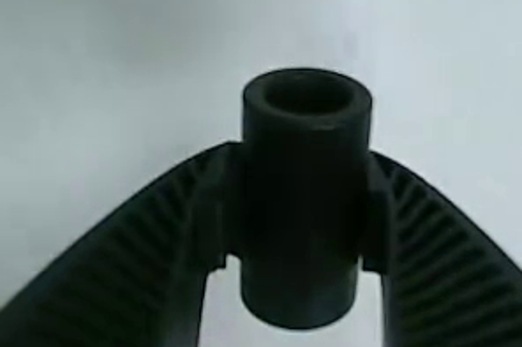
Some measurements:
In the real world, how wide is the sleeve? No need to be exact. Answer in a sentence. Measured across, the sleeve comes to 2 cm.
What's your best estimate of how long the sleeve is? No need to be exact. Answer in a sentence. The true length of the sleeve, not its pixel size, is 4 cm.
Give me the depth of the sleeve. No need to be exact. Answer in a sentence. Relative to the camera, the sleeve sits at a depth of 12 cm.
